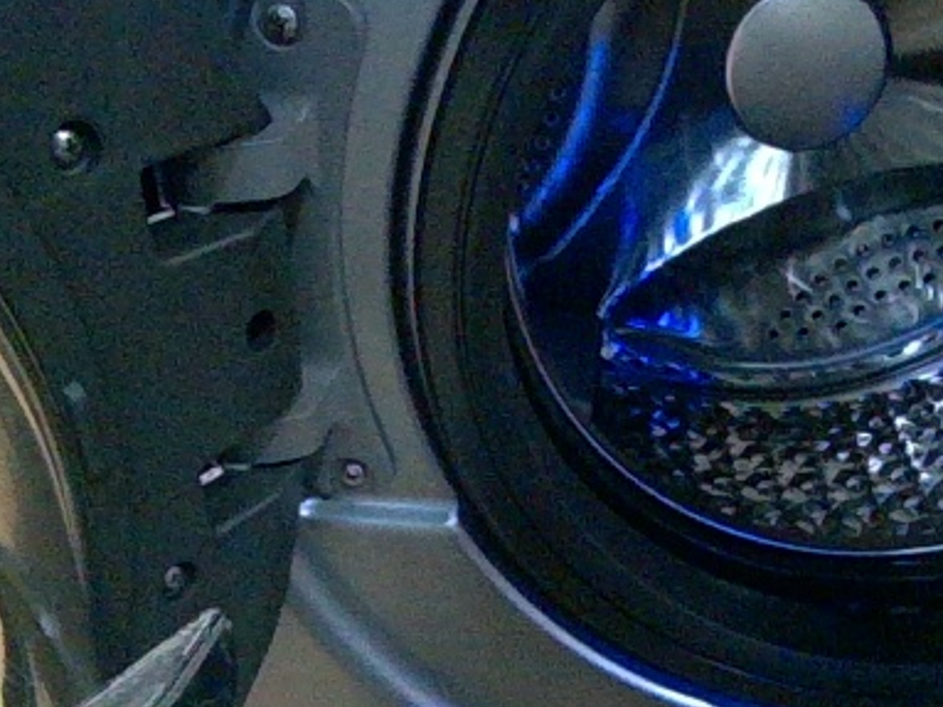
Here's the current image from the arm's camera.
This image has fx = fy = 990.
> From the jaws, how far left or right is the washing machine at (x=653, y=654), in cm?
4 right
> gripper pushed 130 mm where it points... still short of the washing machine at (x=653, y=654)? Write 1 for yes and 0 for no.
1
